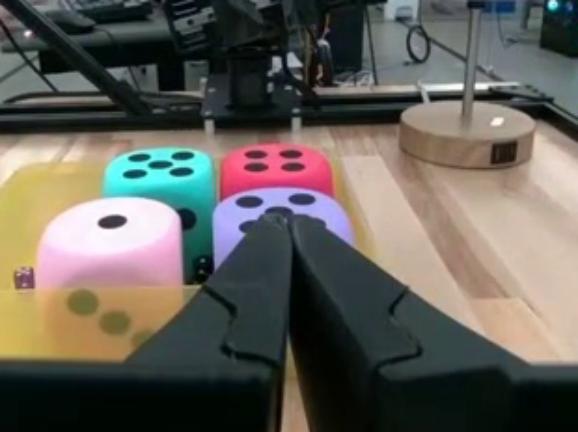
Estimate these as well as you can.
Do you think the pink die at (x=109, y=246) is narrow enough for the gripper fingers if they open to 10 cm? True or false?
true

The tiny purple die at (x=267, y=200) is the target. Which way does the yellow tray at (x=64, y=324) have to move in the image to reach it, right or left?
right

What displacement of the yellow tray at (x=64, y=324), in camera-frame left/right, up/down and forward/back, would make it coincide with the pink die at (x=109, y=246)? Give it in cm.
2.4 to the right, 4.2 up, 0.3 forward

In the wrist camera image, which vertical direction is the yellow tray at (x=64, y=324) from the tiny purple die at (x=267, y=200)? Reply with down or up.
down

